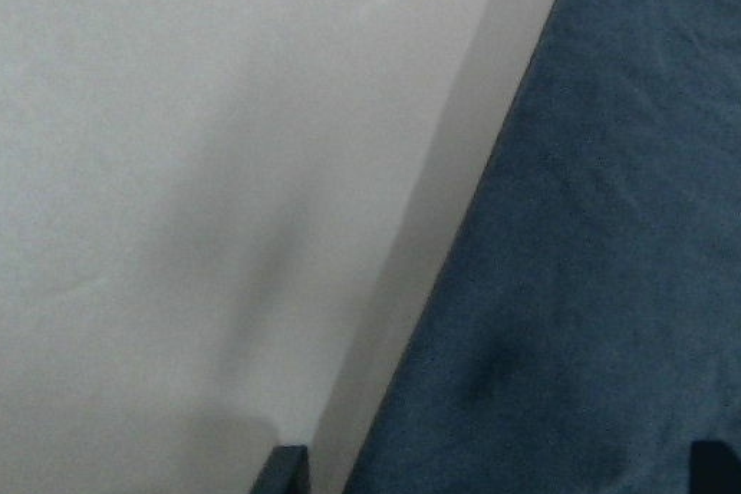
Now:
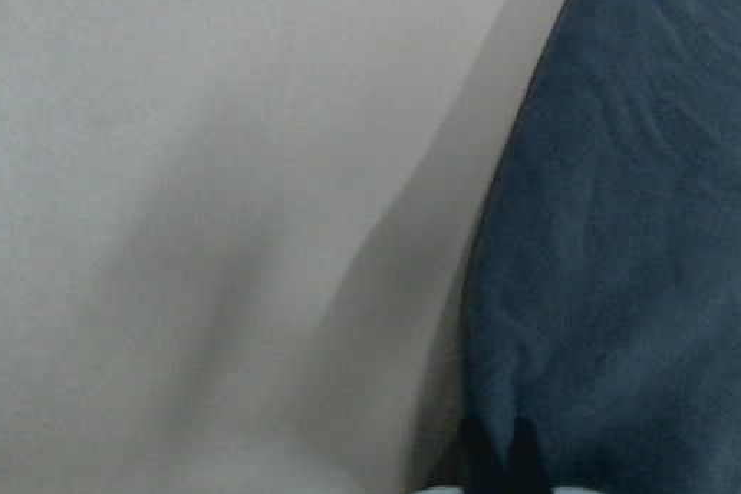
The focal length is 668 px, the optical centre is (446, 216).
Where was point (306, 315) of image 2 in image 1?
[273, 440]
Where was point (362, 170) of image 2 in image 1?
[320, 282]
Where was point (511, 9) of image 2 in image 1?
[468, 89]
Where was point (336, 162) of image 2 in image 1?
[292, 280]
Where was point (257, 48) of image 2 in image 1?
[199, 175]
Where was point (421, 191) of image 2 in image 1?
[385, 294]
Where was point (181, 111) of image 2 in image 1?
[124, 255]
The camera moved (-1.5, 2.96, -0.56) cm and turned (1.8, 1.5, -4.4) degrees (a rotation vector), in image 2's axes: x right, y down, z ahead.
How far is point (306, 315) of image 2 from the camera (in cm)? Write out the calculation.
Same point in image 1: (273, 440)
Lens distortion: small
With the camera's turn undone = (273, 440) rotated by (-1.8, -1.5, 4.4) degrees = (234, 450)
Shift in y = 450 - 315 = 135 px
Pixels from centre = 450 - 216 = 234 px
Depth = (focal length · move down - pixels from centre · move ahead) / shift = (668 · 2.96 - 234 · (-0.56)) / 135 = (1977.28 - (-131.04)) / 135 = 2108.32 / 135 = 15.6 cm
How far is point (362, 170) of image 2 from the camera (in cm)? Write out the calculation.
Same point in image 1: (320, 282)
Lens distortion: small
With the camera's turn undone = (320, 282) rotated by (-1.8, -1.5, 4.4) degrees = (296, 293)
Shift in y = 293 - 170 = 123 px
Pixels from centre = 293 - 216 = 77 px
Depth = (focal length · move down - pixels from centre · move ahead) / shift = (668 · 2.96 - 77 · (-0.56)) / 123 = (1977.28 - (-43.12)) / 123 = 2020.4 / 123 = 16.4 cm
